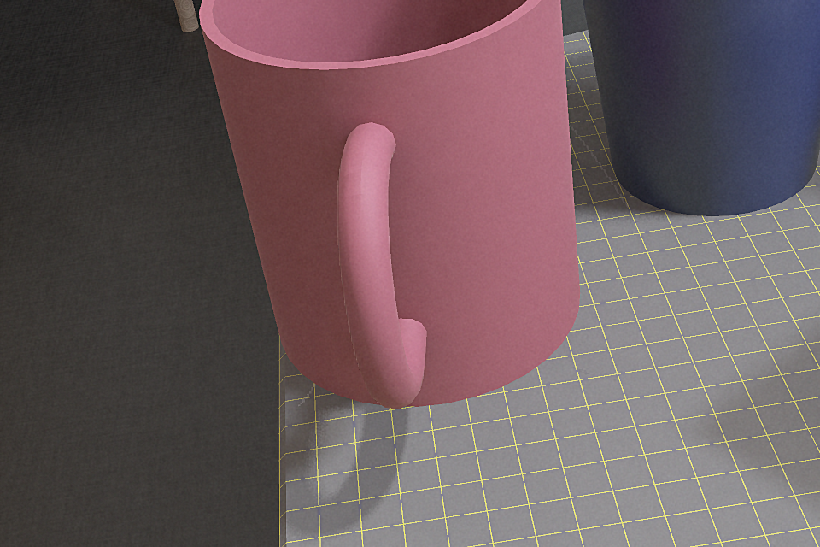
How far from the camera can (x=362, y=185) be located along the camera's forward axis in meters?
0.24

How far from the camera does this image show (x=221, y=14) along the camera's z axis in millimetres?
290

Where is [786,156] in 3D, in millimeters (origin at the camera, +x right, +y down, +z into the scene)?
(102, -32, 339)

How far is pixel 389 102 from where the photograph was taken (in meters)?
0.25

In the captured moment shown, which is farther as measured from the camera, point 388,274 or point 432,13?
point 432,13

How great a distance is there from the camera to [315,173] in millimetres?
267

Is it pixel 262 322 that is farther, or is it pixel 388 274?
pixel 262 322

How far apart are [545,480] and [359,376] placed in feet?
0.17

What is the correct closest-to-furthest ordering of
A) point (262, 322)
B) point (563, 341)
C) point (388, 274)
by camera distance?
point (388, 274), point (563, 341), point (262, 322)

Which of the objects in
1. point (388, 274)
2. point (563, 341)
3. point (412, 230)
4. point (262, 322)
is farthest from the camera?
point (262, 322)

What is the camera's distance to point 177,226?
1558mm

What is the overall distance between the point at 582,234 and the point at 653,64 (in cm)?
5.3

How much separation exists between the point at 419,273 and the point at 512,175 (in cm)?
3.0

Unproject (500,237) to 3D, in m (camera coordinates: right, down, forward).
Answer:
(0.020, -0.008, 0.281)

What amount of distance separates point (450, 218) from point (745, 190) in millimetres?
109

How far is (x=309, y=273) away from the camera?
288mm

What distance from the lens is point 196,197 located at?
1.61 meters

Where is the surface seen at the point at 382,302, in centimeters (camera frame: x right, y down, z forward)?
(-0.5, 0.5, 24.0)

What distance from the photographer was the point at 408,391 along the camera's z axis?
26.0 cm

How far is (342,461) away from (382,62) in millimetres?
96

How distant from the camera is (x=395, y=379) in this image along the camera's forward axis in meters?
0.25

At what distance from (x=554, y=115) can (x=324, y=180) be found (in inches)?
2.16

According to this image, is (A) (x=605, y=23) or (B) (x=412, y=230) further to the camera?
(A) (x=605, y=23)
